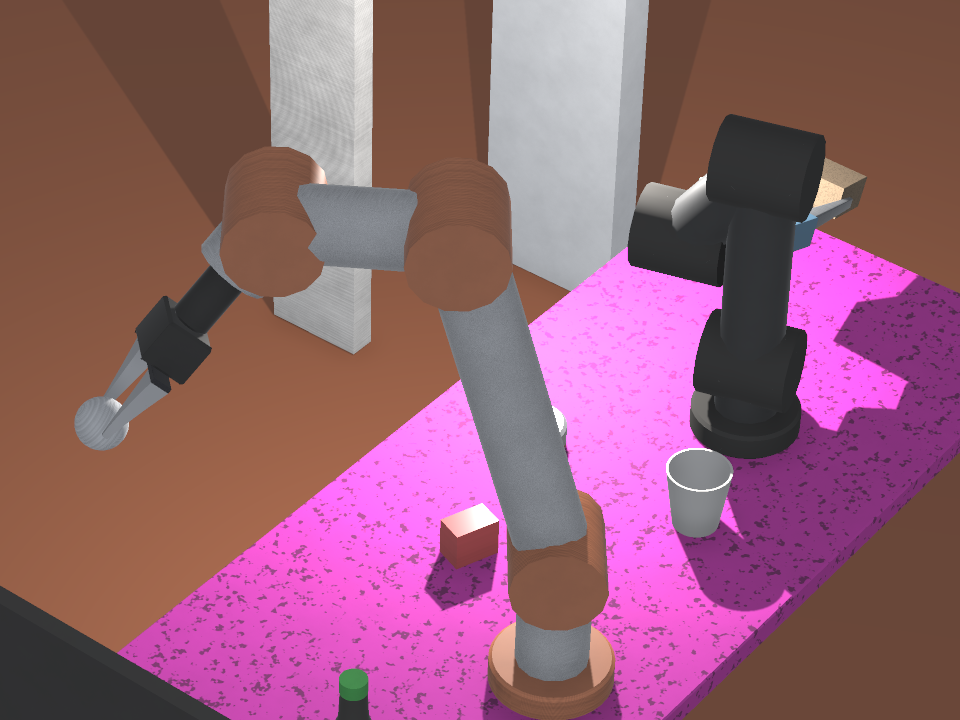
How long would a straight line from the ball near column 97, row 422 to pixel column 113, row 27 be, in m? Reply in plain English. Roughly 2.54 m.
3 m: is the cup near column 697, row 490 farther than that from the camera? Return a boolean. True
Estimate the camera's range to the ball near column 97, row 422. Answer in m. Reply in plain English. Somewhere near 3.56 m.
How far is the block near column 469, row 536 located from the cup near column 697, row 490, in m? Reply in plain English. Around 0.27 m, point to point.
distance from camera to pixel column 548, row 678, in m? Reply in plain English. About 3.77 m from the camera.
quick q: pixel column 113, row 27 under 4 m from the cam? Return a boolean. False
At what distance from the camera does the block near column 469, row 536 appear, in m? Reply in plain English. It's roughly 3.94 m from the lens.
